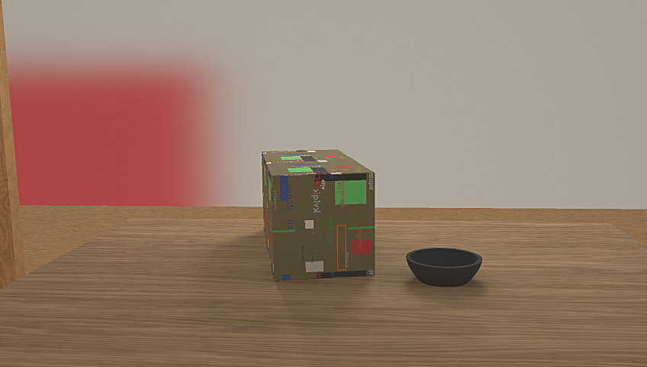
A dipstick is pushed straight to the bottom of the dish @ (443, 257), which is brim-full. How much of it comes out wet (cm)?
1.8
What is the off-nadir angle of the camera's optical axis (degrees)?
81
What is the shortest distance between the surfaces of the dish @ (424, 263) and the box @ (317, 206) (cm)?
3.3
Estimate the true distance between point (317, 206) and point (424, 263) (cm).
13.5
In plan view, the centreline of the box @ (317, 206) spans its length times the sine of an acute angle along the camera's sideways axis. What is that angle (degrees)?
8
